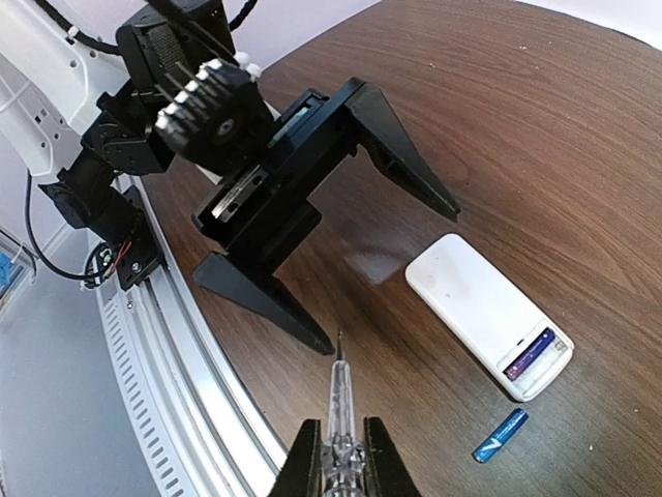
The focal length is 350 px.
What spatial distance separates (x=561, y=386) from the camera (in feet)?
0.62

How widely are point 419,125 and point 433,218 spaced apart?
127 mm

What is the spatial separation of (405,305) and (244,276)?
13.8cm

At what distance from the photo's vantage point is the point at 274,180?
187 mm

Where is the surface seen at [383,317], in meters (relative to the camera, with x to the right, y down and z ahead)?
(0.036, 0.054, 0.262)

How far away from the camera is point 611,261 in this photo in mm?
219

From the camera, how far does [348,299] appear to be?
28.0 centimetres

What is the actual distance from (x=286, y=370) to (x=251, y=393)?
3.5 centimetres

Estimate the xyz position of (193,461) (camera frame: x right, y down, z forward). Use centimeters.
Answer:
(-11.8, 17.8, 23.8)

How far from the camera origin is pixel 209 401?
266 millimetres

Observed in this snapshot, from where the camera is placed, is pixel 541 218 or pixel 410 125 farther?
pixel 410 125

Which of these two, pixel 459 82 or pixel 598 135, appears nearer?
pixel 598 135

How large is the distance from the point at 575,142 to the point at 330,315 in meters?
0.29

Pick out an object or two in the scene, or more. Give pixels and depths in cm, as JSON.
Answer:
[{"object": "screwdriver", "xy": [338, 388], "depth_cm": 10.4}]

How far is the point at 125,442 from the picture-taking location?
0.26 meters

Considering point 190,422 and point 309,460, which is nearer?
point 309,460

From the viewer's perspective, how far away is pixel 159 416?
269mm

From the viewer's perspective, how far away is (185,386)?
0.916 ft
